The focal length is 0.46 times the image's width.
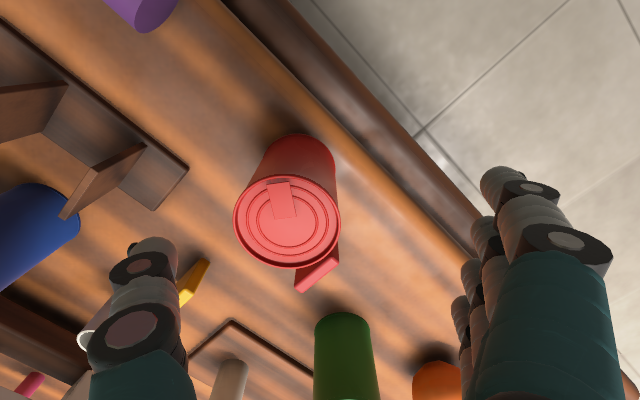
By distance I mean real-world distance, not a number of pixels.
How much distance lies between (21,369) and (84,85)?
16.26 inches

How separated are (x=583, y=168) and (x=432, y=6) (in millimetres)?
775

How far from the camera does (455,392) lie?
33.5 centimetres

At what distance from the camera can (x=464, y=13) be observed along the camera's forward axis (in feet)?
2.869

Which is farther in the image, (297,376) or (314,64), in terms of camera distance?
(297,376)

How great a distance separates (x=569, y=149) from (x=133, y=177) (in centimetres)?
128.6

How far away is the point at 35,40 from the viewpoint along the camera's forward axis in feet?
0.775

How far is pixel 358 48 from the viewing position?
0.917 metres

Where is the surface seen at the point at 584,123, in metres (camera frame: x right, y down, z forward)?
(0.869, -0.251, 1.006)

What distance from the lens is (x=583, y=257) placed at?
0.067m

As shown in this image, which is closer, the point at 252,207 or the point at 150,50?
the point at 252,207

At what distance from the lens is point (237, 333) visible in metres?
0.357

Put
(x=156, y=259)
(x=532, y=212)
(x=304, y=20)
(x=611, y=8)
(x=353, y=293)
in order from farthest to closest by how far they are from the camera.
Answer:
(x=611, y=8) → (x=353, y=293) → (x=304, y=20) → (x=156, y=259) → (x=532, y=212)

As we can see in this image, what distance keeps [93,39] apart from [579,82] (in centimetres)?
123.8

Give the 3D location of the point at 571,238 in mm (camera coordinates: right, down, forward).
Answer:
(60, 9, 72)

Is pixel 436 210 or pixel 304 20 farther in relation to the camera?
pixel 436 210

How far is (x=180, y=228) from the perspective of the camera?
1.014 ft

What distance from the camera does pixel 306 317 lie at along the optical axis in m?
0.361

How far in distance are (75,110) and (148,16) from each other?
107mm

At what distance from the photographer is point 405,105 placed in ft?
3.238

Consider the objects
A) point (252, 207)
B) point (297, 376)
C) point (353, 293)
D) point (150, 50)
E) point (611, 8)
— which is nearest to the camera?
point (252, 207)

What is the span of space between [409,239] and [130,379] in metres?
0.274

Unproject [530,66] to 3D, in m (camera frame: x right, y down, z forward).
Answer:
(0.642, -0.407, 0.933)
